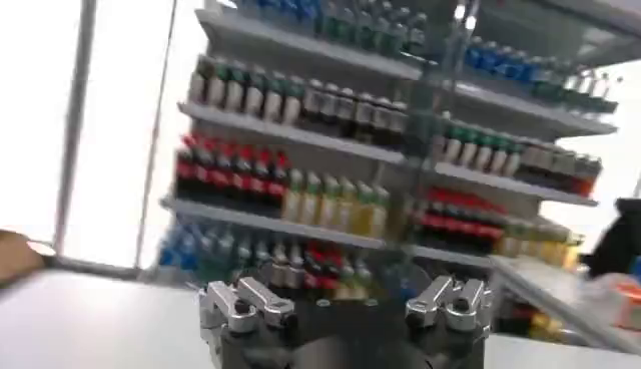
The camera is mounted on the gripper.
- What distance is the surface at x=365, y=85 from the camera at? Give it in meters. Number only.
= 1.526
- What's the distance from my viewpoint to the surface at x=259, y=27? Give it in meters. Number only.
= 1.202
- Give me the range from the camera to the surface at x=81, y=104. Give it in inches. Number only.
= 66.1
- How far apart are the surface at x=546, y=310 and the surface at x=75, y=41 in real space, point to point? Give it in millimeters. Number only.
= 2310
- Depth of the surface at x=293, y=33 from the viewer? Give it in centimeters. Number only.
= 127.2
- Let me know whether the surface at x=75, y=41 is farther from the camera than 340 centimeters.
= No
